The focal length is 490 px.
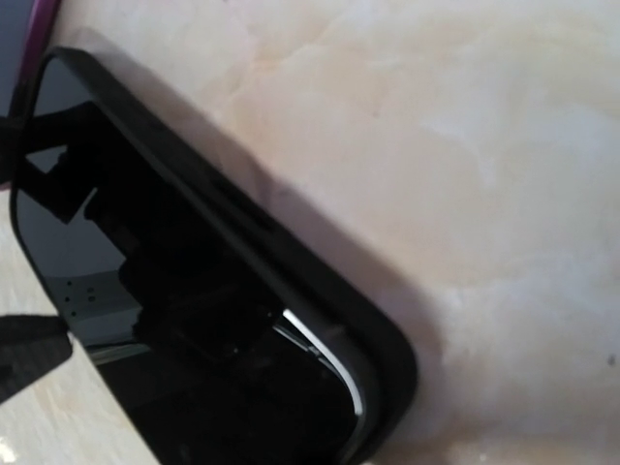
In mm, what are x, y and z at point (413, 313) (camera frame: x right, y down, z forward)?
(21, 15, 93)

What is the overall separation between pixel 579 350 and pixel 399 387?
33mm

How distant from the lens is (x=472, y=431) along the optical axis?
0.09m

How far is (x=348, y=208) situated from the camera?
0.323 feet

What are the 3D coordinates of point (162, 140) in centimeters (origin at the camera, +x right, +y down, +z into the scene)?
(-3.5, -2.3, 11.8)

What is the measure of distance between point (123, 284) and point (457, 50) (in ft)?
0.32

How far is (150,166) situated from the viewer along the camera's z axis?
4.46 inches

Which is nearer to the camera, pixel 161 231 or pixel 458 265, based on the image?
pixel 458 265

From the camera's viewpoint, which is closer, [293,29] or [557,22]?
[557,22]

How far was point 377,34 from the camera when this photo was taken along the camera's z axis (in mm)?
90

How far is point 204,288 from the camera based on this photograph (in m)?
0.10

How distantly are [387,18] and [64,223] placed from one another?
0.370ft

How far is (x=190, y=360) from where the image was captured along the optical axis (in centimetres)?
11.0

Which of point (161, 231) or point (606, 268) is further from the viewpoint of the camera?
point (161, 231)

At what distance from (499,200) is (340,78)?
0.04m

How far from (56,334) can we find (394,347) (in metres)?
0.09

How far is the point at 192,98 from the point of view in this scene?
0.397 ft

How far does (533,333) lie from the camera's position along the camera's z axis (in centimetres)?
8.0

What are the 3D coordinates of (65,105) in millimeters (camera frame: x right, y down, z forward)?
(-72, -38, 136)

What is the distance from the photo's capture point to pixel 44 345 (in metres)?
0.12

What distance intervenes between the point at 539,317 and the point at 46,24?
0.592 ft
